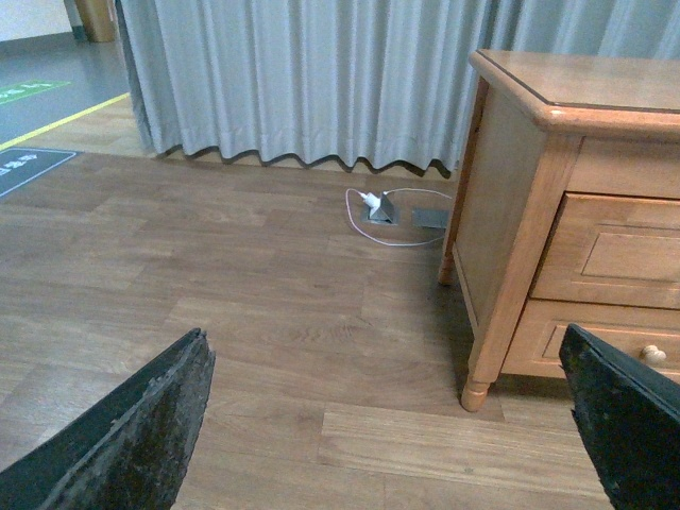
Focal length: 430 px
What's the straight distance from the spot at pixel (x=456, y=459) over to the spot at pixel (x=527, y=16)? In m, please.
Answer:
1.288 m.
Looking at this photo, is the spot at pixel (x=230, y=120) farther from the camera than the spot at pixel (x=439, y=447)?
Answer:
Yes.
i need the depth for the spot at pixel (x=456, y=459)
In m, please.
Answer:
0.651 m.
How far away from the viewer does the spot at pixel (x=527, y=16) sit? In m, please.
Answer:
1.280 m.
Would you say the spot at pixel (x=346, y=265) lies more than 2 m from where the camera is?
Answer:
No.
